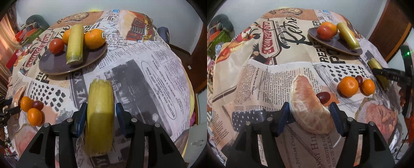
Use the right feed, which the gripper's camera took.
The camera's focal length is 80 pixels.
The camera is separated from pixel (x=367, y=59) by 0.23 meters.
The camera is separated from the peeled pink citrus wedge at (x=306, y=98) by 0.10 meters.
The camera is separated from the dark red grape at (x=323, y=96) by 0.12 meters.
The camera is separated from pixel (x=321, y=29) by 0.19 meters.
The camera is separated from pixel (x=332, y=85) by 0.15 meters.
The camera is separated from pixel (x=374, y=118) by 0.11 meters.
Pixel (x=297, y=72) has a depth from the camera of 0.15 meters.
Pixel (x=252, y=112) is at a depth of 0.09 meters.
